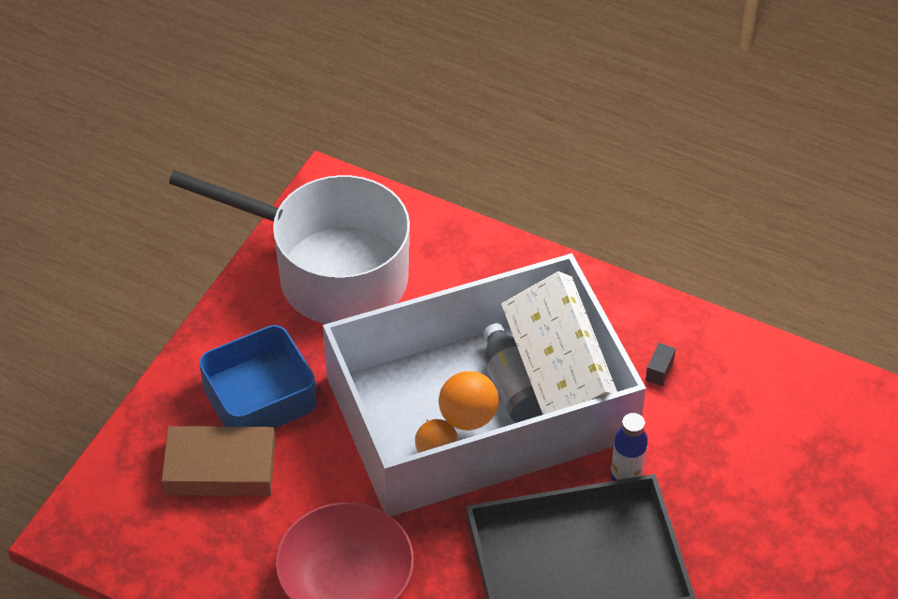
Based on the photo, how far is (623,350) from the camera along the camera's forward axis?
275.3cm

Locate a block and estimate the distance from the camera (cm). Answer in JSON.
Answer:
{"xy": [660, 364], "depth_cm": 284.9}

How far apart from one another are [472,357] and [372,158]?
1220 millimetres

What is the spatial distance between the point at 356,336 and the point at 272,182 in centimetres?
123.5

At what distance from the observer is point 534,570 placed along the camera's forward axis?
2.662 m

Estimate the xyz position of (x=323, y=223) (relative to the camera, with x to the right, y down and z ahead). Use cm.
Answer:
(-19.3, -11.7, 303.2)

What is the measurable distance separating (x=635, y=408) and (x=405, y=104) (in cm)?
154.4

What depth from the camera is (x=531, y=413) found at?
9.190 feet

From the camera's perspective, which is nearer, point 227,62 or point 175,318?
point 175,318

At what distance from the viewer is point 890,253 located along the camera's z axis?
12.744 ft

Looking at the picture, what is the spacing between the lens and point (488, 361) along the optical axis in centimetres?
283.0

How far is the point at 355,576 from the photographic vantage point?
265.4 cm

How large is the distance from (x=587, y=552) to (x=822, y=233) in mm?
1433

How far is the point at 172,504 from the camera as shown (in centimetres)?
272.9

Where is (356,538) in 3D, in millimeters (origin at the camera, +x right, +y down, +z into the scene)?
(-125, 325, 2687)

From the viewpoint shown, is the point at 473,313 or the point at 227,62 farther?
the point at 227,62

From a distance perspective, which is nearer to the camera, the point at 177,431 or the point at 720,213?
the point at 177,431

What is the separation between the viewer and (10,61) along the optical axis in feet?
13.817

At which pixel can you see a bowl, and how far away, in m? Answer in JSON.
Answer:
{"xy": [344, 554], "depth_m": 2.675}
